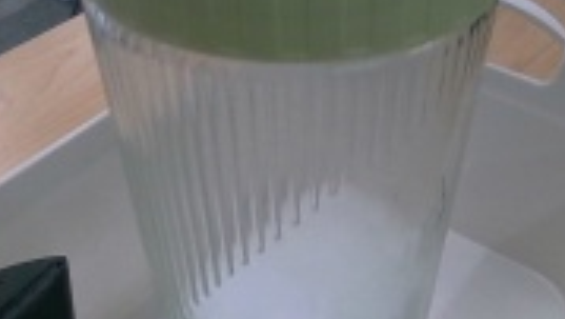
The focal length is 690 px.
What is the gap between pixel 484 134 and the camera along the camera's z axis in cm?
29.1

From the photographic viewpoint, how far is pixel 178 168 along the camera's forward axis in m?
0.13

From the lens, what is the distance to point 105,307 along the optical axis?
279 mm

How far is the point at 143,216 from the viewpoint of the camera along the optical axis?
152 mm

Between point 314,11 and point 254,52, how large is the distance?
1.1 centimetres

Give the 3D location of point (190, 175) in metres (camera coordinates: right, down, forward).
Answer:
(-0.017, 0.003, 0.129)

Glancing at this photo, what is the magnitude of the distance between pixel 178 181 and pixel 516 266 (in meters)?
0.22

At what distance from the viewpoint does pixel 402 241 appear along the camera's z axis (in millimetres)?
143

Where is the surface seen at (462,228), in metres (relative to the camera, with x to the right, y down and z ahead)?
(0.087, 0.034, 0.324)

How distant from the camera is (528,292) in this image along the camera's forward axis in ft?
0.98

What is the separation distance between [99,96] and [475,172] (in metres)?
0.24

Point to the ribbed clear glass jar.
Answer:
(298, 244)

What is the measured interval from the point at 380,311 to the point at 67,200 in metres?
0.14

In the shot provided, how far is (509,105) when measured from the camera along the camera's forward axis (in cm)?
27.7

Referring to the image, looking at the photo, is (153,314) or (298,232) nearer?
(298,232)

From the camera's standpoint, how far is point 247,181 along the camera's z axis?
12.6 cm

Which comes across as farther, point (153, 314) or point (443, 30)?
point (153, 314)

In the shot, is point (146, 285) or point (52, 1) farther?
point (52, 1)
